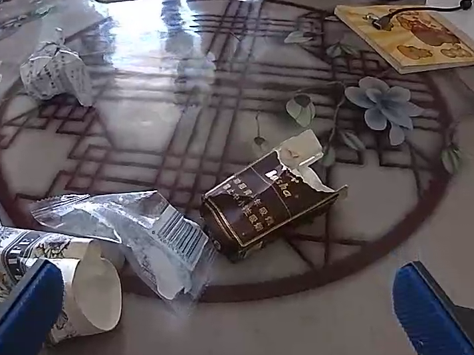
### What's the range from the camera to the brown cigarette pack? Use a full sentence.
Relative to the camera, the brown cigarette pack sits at a depth of 24 centimetres.

### What would the brown cigarette pack measure tip to tip? Use a full sentence.
The length of the brown cigarette pack is about 8 centimetres.

### Length of the straight line joining the brown cigarette pack @ 276,195 and the book @ 417,45? Use a full sentence.
A straight line from the brown cigarette pack @ 276,195 to the book @ 417,45 would be 30 centimetres long.

